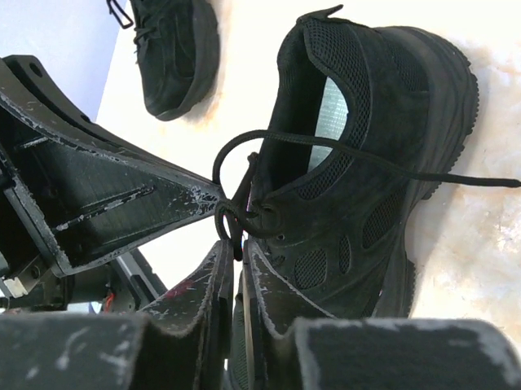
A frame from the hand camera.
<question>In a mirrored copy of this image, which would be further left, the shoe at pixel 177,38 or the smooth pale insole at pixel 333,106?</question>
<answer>the smooth pale insole</answer>
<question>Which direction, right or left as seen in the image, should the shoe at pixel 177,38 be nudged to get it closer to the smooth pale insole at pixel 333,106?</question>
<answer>right</answer>
